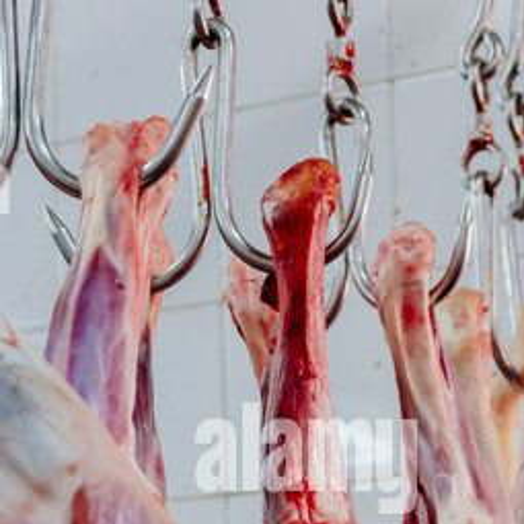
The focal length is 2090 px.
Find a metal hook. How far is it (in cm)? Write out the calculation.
Pixel: (198, 192)
Endpoints: (153, 290), (198, 38)
Size in the image = sqrt((198 - 153)^2 + (290 - 38)^2) = 256 px
Real size ≈ 16.3 cm
Depth = focal length * real size / size in the image = 2090 * 16.3 / 256 = 133.1 cm
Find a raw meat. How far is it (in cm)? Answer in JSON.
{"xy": [315, 506], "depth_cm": 126.9}
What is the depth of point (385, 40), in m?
2.03
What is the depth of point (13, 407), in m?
1.06
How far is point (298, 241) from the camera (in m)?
1.32
